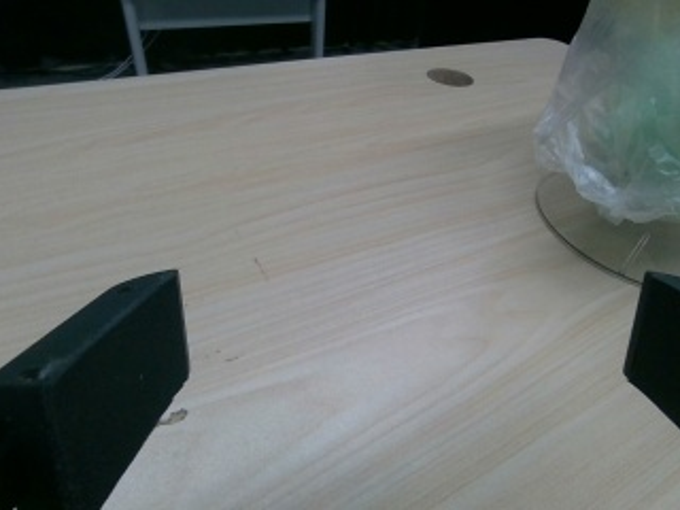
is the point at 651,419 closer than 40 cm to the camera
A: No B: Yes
B
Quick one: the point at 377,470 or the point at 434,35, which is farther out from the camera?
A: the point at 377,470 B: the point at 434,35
B
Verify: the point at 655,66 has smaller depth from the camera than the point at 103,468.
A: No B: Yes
A
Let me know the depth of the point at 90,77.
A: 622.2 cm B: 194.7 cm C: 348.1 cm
B
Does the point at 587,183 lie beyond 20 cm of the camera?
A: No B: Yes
B
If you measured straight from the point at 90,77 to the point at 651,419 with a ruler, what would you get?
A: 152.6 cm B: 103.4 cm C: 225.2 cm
C
